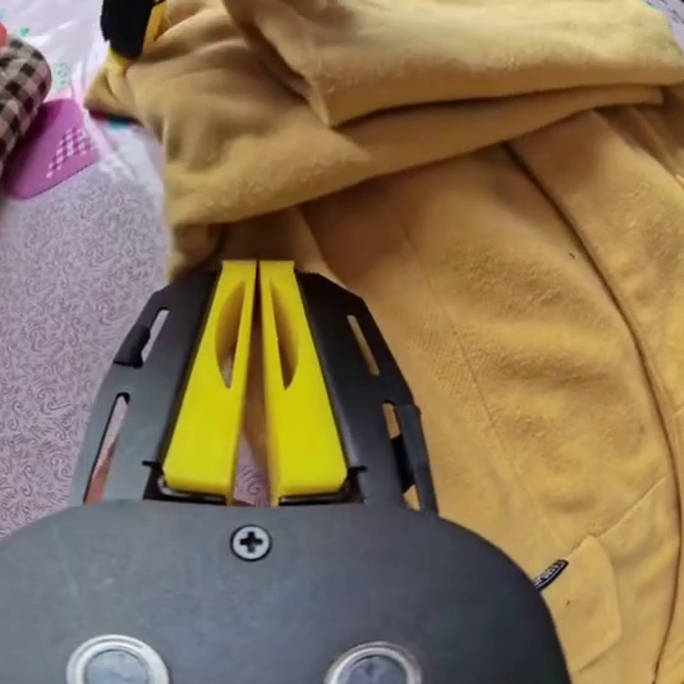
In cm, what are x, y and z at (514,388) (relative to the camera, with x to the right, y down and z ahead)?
(8.1, 2.4, 16.3)

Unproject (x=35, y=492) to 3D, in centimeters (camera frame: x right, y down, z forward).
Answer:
(-16.0, 9.6, 14.3)

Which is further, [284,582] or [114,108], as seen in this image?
[114,108]

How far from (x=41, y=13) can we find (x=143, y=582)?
0.650 m

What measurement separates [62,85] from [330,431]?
0.383 meters

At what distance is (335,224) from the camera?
17.4 cm

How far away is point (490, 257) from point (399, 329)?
0.190 ft

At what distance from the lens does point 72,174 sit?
18.6cm

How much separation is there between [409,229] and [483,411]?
93mm

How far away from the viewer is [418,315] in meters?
0.168

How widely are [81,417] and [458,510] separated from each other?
19.4 centimetres

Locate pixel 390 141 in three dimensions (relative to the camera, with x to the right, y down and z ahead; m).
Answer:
(0.026, -0.088, 0.147)

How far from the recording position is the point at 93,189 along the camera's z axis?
7.26 inches

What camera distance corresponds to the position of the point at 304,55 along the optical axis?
0.127m

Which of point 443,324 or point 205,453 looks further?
point 443,324

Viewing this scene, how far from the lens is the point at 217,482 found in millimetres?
65

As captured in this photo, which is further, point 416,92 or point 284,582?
point 416,92

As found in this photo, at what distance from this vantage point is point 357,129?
142 mm

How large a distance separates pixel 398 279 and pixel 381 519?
127mm

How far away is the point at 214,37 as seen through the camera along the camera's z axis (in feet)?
0.471

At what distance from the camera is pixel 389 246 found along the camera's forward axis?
173 mm
